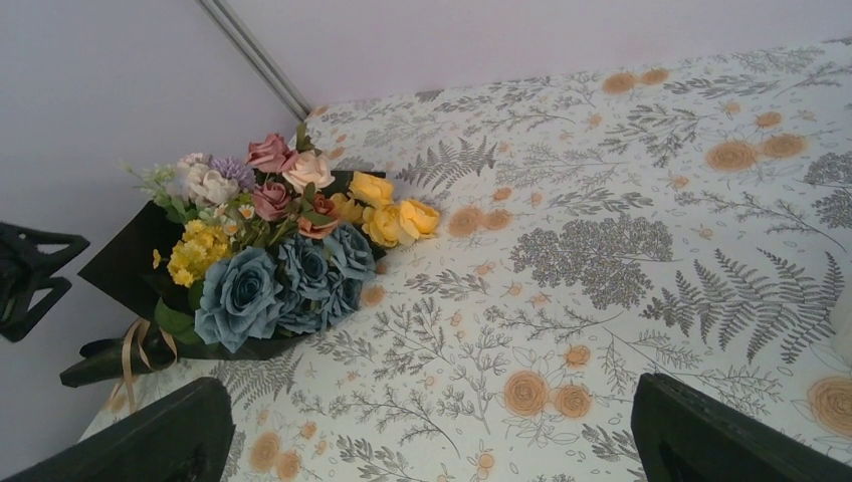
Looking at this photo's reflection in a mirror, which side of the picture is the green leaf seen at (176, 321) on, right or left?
right
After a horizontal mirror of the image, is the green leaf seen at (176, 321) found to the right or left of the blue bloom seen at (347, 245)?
right
